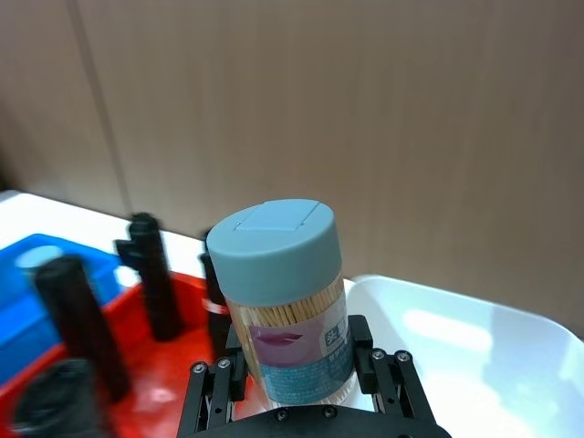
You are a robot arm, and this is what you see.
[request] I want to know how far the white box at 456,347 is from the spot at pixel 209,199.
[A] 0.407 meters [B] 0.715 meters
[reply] A
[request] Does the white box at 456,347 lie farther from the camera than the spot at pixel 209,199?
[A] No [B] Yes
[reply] A
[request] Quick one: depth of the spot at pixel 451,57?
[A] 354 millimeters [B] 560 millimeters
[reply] A
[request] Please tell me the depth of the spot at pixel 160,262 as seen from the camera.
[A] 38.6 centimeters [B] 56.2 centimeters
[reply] A
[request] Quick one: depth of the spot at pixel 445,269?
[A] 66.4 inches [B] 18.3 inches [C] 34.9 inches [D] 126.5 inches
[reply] B
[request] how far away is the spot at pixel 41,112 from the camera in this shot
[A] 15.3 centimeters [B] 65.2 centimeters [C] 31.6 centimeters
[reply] B
